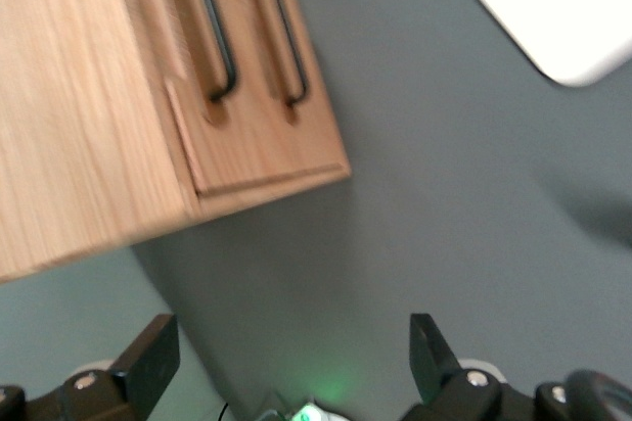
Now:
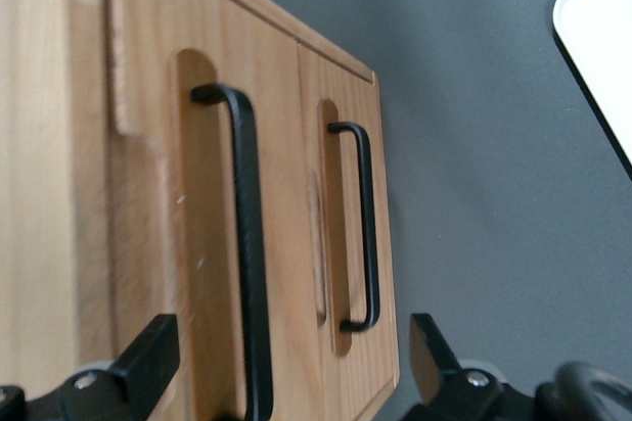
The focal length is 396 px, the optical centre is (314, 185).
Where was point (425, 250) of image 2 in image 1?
[348, 76]
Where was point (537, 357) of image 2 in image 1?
[433, 118]
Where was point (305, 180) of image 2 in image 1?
[239, 6]
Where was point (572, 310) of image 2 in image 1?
[446, 77]
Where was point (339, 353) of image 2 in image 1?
[292, 122]
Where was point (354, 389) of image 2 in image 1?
[309, 151]
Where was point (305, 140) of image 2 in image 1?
out of view
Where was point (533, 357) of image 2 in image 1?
[431, 120]
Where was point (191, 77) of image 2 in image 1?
out of view
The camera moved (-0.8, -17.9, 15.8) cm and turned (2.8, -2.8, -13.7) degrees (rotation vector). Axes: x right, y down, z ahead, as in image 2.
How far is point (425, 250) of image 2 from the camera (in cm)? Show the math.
In image 1: (348, 76)
Lens distortion: small
With the camera's turn undone = (348, 76) rotated by (-2.8, 2.8, 13.7) degrees = (389, 109)
Disparity in y = 109 − 250 = -141 px
Pixels from centre = 109 − 185 = -76 px
Depth = (focal length × move down − pixels from centre × move ahead) / disparity = (396 × (-17.9) − (-76) × 15.8) / (-141) = (-7088.4 − (-1200.8)) / (-141) = -5887.6 / (-141) = 41.8 cm
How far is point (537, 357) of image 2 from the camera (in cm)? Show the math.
In image 1: (433, 118)
Lens distortion: small
With the camera's turn undone = (433, 118) rotated by (-2.8, 2.8, 13.7) degrees = (464, 169)
Disparity in y = 169 − 357 = -188 px
Pixels from centre = 169 − 185 = -16 px
Depth = (focal length × move down − pixels from centre × move ahead) / disparity = (396 × (-17.9) − (-16) × 15.8) / (-188) = (-7088.4 − (-252.8)) / (-188) = -6835.6 / (-188) = 36.4 cm
